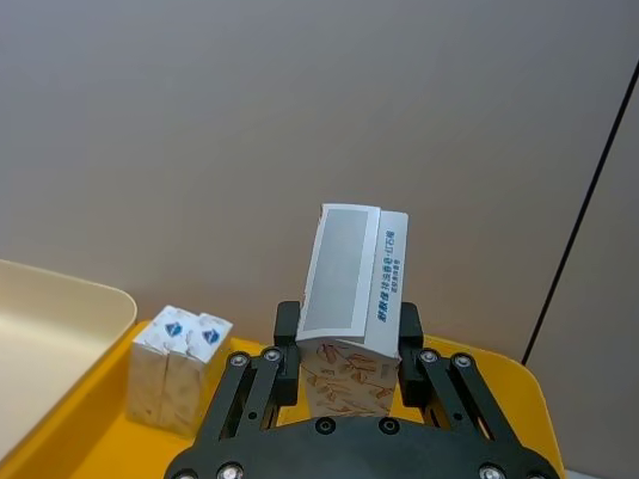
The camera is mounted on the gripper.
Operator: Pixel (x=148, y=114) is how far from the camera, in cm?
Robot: 42.0 cm
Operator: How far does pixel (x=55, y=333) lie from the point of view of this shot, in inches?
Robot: 21.3 in
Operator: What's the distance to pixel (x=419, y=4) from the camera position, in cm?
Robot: 33.2 cm
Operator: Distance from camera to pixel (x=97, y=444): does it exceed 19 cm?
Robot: Yes
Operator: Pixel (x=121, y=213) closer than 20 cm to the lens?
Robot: No
